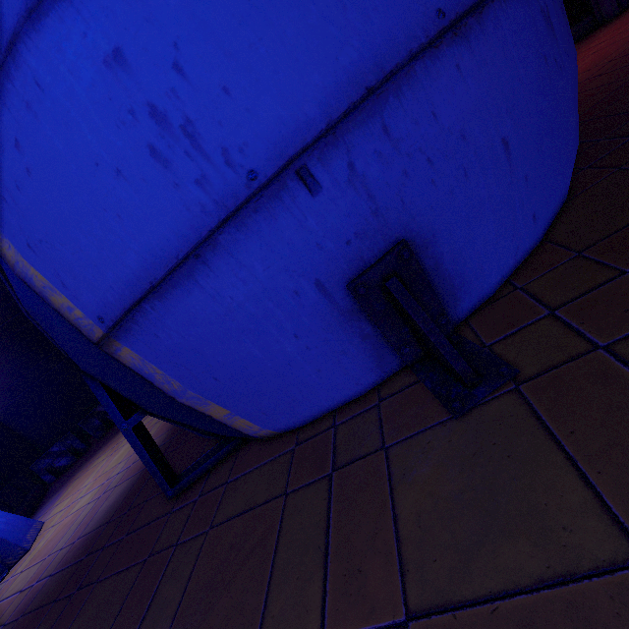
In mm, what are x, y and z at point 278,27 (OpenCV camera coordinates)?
(-185, -1479, 1618)

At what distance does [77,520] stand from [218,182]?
263 inches

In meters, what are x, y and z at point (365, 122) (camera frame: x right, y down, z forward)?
(0.28, -1.07, 1.75)

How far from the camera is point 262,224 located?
1839 mm

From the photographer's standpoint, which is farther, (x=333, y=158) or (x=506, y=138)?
(x=506, y=138)

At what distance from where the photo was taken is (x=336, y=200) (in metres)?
1.83

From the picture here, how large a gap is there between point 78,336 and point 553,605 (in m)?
3.25

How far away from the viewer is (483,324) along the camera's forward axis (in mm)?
2381

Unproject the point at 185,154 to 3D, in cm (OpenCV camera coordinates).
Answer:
(-71, -88, 173)

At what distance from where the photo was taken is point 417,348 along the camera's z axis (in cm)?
243

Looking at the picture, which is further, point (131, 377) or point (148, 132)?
point (131, 377)

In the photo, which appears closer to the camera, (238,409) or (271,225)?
(271,225)

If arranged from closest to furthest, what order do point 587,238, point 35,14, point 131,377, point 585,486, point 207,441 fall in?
point 585,486, point 35,14, point 587,238, point 131,377, point 207,441

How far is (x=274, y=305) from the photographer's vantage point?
6.71 ft

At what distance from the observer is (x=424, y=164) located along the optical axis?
1.89 metres

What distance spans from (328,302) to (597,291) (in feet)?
5.39

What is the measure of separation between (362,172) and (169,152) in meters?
1.08

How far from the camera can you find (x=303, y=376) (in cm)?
243

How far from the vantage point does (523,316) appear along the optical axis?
7.11 ft

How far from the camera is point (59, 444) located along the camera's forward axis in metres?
11.0

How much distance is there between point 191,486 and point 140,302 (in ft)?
8.13

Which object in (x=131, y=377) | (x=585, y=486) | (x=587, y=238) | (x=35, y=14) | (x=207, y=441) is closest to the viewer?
(x=585, y=486)

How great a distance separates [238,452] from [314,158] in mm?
3010
